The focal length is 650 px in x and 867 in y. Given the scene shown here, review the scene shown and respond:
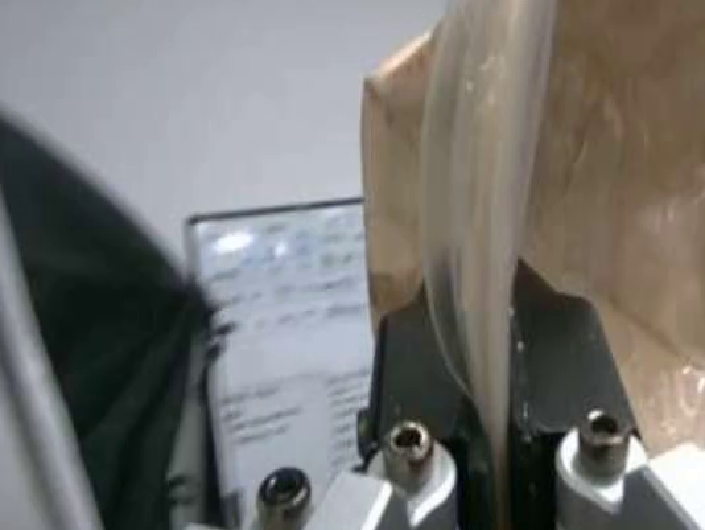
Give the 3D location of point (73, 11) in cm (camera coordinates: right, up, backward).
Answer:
(-96.1, 66.2, -231.9)

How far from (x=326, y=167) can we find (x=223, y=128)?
414 millimetres

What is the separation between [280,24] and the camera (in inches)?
101.88

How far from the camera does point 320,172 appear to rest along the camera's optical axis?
8.542 feet

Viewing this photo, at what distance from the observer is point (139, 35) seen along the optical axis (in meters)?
2.393

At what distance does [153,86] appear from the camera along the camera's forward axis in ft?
7.878

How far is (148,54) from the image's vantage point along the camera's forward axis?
2401 mm

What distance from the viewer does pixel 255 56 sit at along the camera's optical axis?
254.2 cm

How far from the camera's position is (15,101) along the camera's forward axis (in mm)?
2224

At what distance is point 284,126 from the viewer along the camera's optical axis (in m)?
2.564

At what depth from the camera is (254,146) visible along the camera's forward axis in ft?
8.256

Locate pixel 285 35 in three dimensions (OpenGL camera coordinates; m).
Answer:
(-0.259, 0.689, -2.596)

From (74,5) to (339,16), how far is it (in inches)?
38.81

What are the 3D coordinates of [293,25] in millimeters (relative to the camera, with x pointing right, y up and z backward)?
(-229, 721, -2608)
